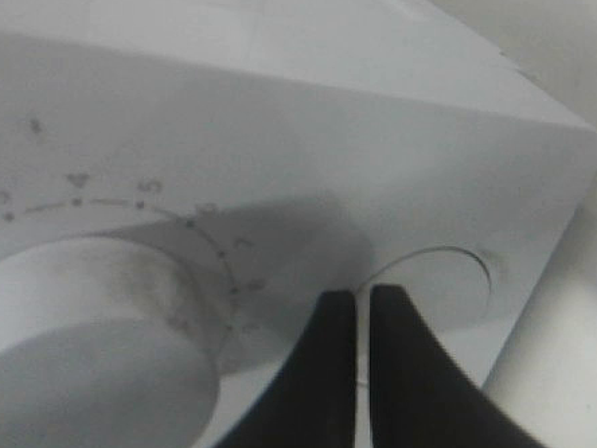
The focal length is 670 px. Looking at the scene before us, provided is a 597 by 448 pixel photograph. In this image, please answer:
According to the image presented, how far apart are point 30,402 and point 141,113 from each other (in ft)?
0.126

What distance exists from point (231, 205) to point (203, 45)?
0.024 m

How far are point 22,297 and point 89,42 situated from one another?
3.3 centimetres

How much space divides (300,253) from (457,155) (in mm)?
31

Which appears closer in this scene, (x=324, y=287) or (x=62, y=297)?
(x=62, y=297)

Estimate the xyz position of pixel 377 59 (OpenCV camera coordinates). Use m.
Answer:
(0.014, -0.030, 0.119)

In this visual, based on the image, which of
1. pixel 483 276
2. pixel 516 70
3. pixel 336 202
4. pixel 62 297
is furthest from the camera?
pixel 516 70

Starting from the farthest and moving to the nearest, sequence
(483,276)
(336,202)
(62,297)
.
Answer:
(483,276) > (336,202) > (62,297)

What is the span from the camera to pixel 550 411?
16.0 centimetres

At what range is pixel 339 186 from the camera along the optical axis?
107 millimetres

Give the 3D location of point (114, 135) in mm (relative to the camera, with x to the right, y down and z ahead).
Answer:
(-24, -12, 90)

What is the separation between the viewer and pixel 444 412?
0.262ft

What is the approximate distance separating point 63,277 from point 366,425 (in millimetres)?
57

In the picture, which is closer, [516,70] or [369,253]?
[369,253]

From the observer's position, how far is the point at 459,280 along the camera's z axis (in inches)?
5.07

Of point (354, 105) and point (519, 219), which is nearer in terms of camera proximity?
point (354, 105)

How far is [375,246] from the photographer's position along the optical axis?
4.60 inches

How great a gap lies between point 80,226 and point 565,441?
0.120 m

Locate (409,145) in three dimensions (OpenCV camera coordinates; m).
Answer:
(0.018, -0.013, 0.107)

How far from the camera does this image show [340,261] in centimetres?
11.6

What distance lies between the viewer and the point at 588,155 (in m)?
0.123

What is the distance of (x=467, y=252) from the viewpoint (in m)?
0.125

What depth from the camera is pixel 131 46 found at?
87 millimetres
